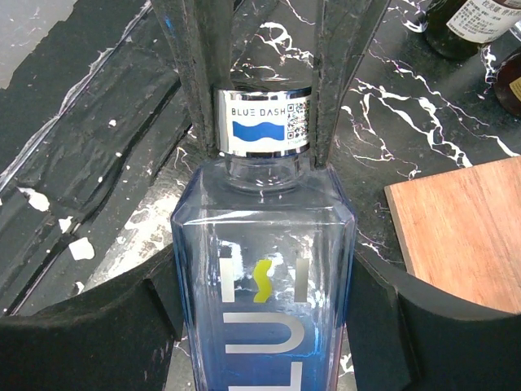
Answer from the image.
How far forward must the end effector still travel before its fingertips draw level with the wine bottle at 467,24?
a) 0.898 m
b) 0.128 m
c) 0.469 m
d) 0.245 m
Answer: d
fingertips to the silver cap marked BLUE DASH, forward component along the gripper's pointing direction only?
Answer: 0.008 m
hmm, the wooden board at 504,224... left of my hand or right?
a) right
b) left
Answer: a
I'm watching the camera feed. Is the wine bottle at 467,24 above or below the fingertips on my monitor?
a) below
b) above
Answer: b
